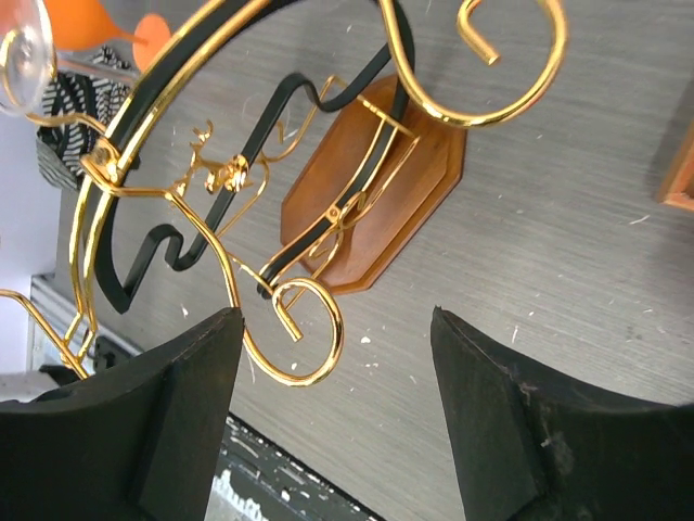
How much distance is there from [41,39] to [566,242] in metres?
0.385

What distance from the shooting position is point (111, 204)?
18.8 cm

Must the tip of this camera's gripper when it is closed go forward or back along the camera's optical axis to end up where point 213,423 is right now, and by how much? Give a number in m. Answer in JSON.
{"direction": "back", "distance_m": 0.031}

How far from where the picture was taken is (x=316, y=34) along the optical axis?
44.3cm

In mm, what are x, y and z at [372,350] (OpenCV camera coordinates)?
(34, 92, 465)

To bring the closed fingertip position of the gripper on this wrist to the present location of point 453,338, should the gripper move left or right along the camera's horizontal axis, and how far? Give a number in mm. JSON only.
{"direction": "right", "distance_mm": 34}

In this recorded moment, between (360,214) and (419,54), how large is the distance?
0.158 metres

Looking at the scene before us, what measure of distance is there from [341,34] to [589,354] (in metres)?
0.384

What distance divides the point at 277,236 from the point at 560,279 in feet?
0.993

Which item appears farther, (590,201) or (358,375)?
(358,375)

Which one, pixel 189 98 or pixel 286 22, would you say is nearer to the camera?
pixel 286 22

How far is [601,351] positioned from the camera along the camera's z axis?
359 mm

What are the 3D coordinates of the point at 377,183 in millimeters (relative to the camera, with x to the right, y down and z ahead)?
(35, -77, 405)

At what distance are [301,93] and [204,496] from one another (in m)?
0.428

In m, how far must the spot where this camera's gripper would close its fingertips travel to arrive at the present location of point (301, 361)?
0.379

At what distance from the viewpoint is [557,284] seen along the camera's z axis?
36.8 cm

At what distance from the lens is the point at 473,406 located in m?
0.104

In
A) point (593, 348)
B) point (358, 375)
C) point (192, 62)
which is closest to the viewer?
point (192, 62)

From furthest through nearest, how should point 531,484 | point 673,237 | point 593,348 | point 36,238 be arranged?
point 36,238, point 593,348, point 673,237, point 531,484

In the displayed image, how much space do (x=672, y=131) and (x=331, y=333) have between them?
1.177 ft

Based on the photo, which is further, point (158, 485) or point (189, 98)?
point (189, 98)

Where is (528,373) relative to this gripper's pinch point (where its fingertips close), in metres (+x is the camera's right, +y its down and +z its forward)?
(0.041, 0.005, -0.061)

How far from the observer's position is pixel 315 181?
1.472 feet

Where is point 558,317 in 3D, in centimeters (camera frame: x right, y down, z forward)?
(19.1, 4.5, 37.1)

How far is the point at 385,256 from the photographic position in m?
0.426

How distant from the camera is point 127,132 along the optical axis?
176mm

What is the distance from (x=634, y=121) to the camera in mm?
326
